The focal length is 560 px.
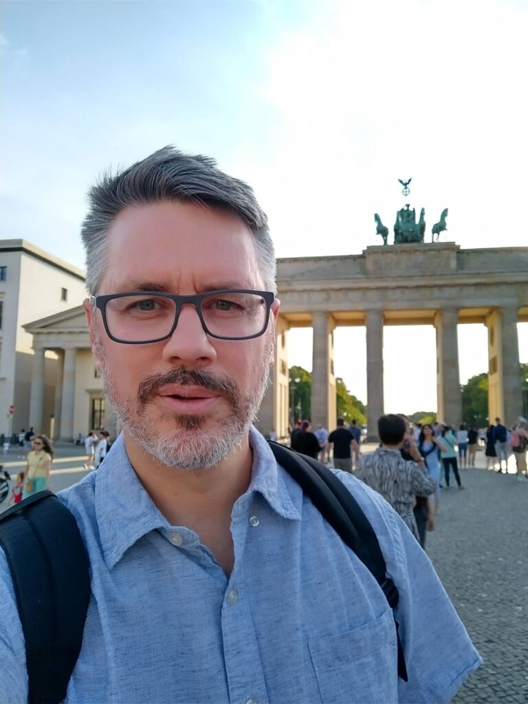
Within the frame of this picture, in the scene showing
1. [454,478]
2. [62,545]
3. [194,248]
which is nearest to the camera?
[62,545]

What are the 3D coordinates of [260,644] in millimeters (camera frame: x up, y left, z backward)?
(-676, 9, -1288)

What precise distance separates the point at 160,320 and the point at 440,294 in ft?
132

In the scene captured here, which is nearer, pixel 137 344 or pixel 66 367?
pixel 137 344

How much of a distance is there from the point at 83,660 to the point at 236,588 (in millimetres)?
353

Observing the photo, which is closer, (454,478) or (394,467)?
(394,467)

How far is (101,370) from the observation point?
58.9 inches

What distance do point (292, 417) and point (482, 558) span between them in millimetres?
70549

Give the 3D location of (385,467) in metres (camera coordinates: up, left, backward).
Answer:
(-1.15, -1.21, -5.57)

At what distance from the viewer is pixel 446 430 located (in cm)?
1667

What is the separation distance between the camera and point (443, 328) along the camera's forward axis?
1533 inches

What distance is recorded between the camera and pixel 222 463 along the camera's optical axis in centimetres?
144

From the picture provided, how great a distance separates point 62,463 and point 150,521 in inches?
1074

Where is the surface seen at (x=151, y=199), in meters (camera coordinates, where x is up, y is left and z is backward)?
(0.40, 0.30, -1.48)

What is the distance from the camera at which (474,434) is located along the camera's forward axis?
988 inches

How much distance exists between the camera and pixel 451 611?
163cm

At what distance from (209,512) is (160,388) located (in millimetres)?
356

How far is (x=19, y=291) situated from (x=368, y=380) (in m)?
30.9

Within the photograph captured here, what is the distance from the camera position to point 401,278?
130 ft

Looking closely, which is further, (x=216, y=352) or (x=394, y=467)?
(x=394, y=467)

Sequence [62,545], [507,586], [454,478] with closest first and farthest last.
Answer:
[62,545], [507,586], [454,478]

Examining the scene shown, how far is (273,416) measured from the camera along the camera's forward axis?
3969 centimetres

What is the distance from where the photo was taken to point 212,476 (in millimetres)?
1419
